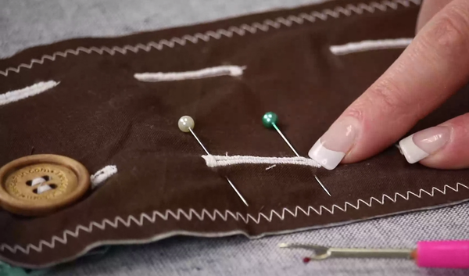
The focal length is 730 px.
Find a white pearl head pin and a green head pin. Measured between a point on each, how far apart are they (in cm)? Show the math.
White pearl head pin: at (189, 127), depth ≈ 18.5 cm
Green head pin: at (272, 123), depth ≈ 19.1 cm
Difference in the image plane ≈ 2.1 cm
Depth difference = 19.1 − 18.5 = 0.6 cm
Straight-line distance = √(difference in the image plane² + depth difference²) = √(2.1² + 0.6²) = 2.2 cm
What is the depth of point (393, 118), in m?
0.183
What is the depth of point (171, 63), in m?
0.210
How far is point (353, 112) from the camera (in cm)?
18.5
